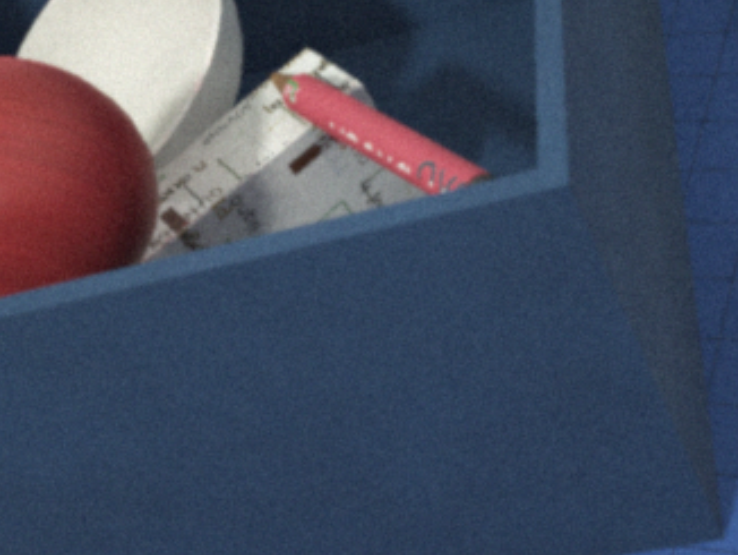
Could you figure out which of point (209, 309) and the marker at (376, 134) is farther away? the marker at (376, 134)
depth of point (438, 216)
A rough figure will do. about 10 inches
Point (175, 146) is how far from the camera? A rough figure will do. about 17 inches
What's the depth to point (227, 186)? A rough figure will do. about 16 inches
What distance separates the marker at (376, 134) from point (209, 309)? A rough figure will do. about 4 inches
What's the distance to point (678, 191) from the camera position? A rough figure will do. about 17 inches
I want to know how far point (671, 35) is from the camera. A rough figure will do. about 20 inches
Tell me how far into the scene point (501, 73) sits, measured from the camera. A rough figure will do. about 21 inches
